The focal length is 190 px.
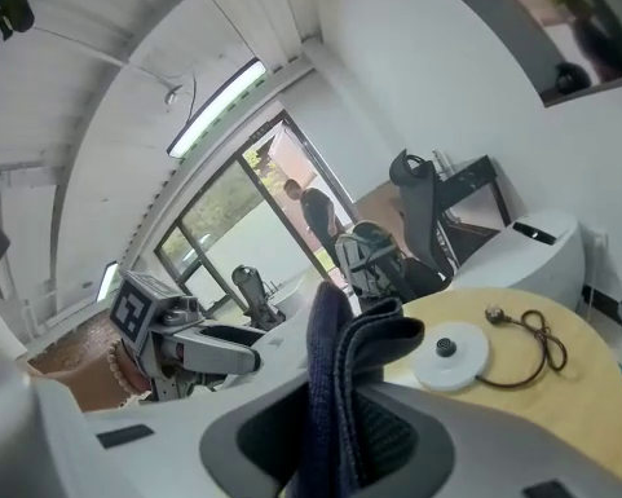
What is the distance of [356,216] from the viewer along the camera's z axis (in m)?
2.531

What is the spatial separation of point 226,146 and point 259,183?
66.0 cm

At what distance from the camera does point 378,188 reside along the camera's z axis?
2121 mm

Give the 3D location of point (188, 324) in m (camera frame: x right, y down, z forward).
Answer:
(-0.145, 0.083, 0.199)

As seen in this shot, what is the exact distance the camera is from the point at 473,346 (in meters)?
0.227

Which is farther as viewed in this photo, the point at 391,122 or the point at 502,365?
the point at 391,122

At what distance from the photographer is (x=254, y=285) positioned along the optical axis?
192.7 centimetres

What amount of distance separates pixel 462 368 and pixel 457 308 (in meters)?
0.159

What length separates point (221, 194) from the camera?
2.902 m

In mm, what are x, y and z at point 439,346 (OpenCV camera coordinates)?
(216, 161, 262)

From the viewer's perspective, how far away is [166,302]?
7.37 inches

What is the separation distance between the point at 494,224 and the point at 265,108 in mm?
2686

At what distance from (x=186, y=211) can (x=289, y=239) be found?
6.163 ft

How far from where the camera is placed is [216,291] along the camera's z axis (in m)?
3.374

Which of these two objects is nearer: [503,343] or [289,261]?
[503,343]

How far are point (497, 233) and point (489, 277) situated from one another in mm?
604

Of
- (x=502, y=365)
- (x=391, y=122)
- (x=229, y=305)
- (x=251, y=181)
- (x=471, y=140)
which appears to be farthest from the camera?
(x=229, y=305)

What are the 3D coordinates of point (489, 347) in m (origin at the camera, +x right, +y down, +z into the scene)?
(0.288, 0.153, 0.214)

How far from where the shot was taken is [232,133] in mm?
2366

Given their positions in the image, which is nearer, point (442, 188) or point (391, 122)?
point (442, 188)

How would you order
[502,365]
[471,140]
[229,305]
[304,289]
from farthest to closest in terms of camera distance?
[229,305] > [304,289] > [471,140] > [502,365]

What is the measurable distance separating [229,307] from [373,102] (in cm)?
372.1

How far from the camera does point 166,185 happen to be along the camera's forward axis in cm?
259.2
